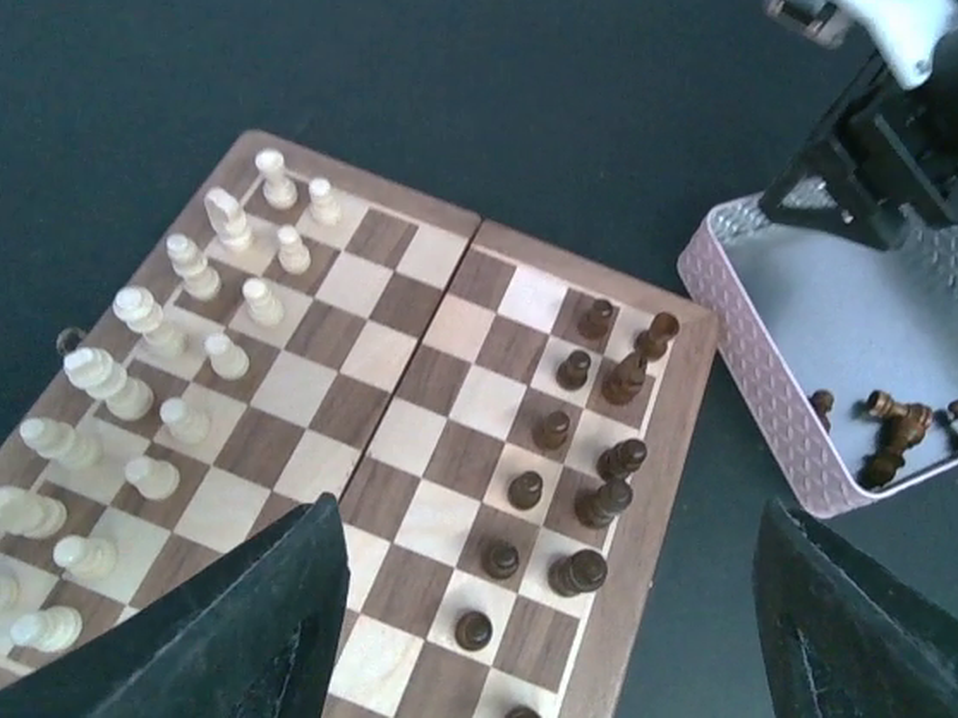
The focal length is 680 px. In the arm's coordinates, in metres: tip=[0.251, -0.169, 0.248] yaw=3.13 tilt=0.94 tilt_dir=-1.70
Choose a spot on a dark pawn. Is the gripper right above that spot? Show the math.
Dark pawn: pixel (624, 459)
Spot straight below the gripper: (474, 619)
Gap right in the picture ≈ 0.060 m
Gap up in the picture ≈ 0.064 m
Picture right, in the arm's axes = (cos(yaw), sin(yaw)) = (cos(3.13), sin(3.13)) = (-1.000, 0.012)
Picture up, in the arm's axes = (-sin(yaw), cos(yaw)) = (-0.012, -1.000)
Move = gap right × picture right + gap up × picture up = 0.060 × (-1.000, 0.012) + 0.064 × (-0.012, -1.000) = (-0.061, -0.063) m
Goal = tip + move = (0.251, -0.169) + (-0.061, -0.063) = (0.190, -0.232) m
Length of the move = √((-0.061)² + (-0.063)²) = 0.088 m
Lined up (within 0.02 m)? 0.088 ≥ 0.02, so no
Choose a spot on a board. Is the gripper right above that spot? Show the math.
Board: pixel (395, 395)
Spot straight below the gripper: (474, 619)
Gap right in the picture ≈ -0.042 m
Gap up in the picture ≈ 0.098 m
Picture right, in the arm's axes = (cos(yaw), sin(yaw)) = (cos(3.13), sin(3.13)) = (-1.000, 0.012)
Picture up, in the arm's axes = (-sin(yaw), cos(yaw)) = (-0.012, -1.000)
Move = gap right × picture right + gap up × picture up = -0.042 × (-1.000, 0.012) + 0.098 × (-0.012, -1.000) = (0.041, -0.099) m
Goal = tip + move = (0.251, -0.169) + (0.041, -0.099) = (0.292, -0.268) m
Length of the move = √(0.041² + (-0.099)²) = 0.107 m
Lined up (within 0.02 m)? 0.107 ≥ 0.02, so no
